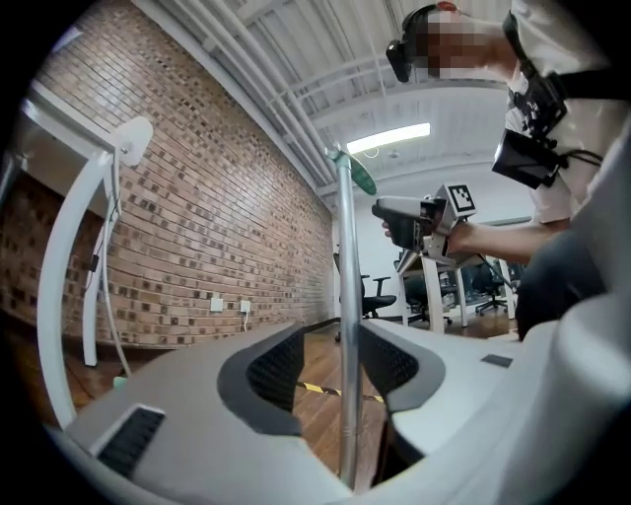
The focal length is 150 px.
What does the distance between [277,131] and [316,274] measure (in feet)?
7.205

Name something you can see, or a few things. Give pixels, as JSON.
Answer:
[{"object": "pole", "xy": [346, 375]}]

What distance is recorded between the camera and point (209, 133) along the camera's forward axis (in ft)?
2.804

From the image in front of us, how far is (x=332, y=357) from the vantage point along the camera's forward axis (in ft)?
3.200

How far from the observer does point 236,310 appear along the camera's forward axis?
0.991 meters

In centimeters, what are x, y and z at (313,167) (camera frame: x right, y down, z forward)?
(-15.7, -146.6, 243.2)

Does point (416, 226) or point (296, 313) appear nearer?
point (416, 226)

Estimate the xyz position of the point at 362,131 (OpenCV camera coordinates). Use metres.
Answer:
(0.645, -1.891, 1.967)

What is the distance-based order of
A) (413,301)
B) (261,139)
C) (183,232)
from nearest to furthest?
(183,232)
(261,139)
(413,301)

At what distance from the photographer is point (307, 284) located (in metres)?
1.991

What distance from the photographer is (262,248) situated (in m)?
1.354

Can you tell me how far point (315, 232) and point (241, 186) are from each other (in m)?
1.430

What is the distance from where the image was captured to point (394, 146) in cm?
211.1

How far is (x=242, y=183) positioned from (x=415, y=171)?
8.231 feet

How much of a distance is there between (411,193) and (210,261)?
3.332m

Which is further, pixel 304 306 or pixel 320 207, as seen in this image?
pixel 320 207

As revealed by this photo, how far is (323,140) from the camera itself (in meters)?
2.155

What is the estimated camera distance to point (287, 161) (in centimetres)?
191.1
